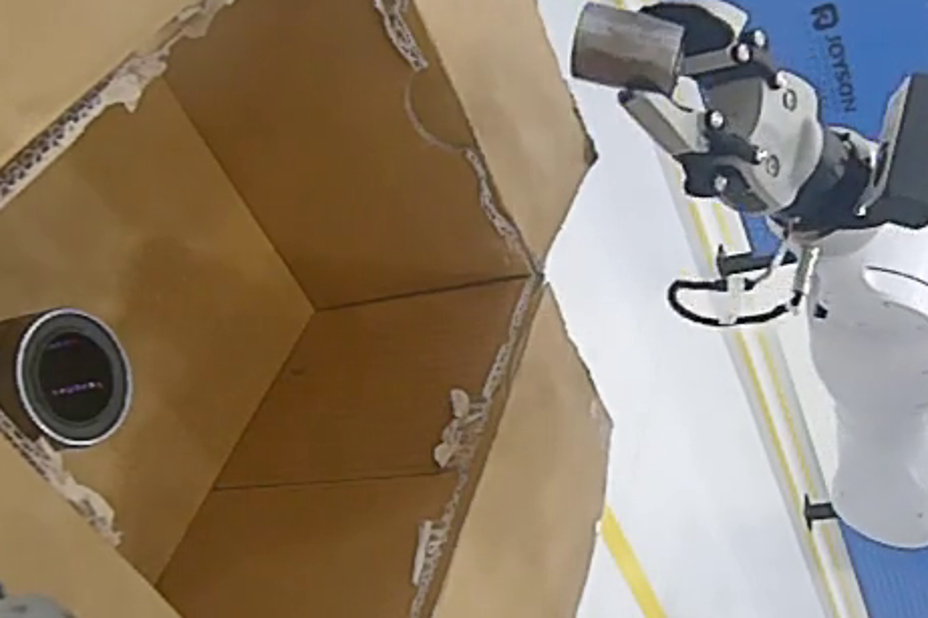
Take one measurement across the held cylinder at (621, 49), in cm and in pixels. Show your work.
Physical size: about 5.7 cm
Endpoints: (571, 39), (680, 61)
Apparent size = sqrt((680 - 571)^2 + (61 - 39)^2) = 111 px
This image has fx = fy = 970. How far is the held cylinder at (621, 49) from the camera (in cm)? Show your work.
Distance = focal length * physical size / apparent size = 970 * 5.7 / 111 = 49.8 cm
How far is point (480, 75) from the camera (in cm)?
50.2
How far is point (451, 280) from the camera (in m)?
0.558
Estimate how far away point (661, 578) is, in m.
2.895
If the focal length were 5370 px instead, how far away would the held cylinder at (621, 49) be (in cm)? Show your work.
Distance = focal length * physical size / apparent size = 5370 * 5.7 / 111 = 275.8 cm
